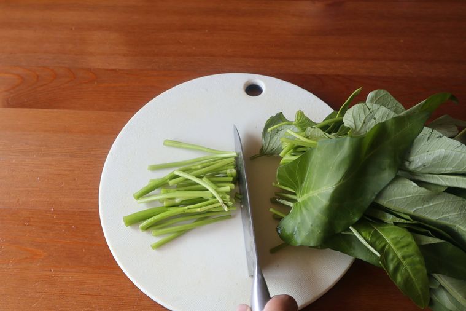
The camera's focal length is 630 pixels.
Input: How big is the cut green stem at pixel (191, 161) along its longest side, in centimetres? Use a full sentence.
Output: The real-world length of the cut green stem at pixel (191, 161) comes to approximately 9 centimetres.
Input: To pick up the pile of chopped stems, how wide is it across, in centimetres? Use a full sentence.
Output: The pile of chopped stems measures 9 centimetres across.
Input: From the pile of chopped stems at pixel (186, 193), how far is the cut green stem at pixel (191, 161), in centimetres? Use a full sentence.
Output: In the real scene, the pile of chopped stems at pixel (186, 193) and the cut green stem at pixel (191, 161) are separated by 4 centimetres, point to point.
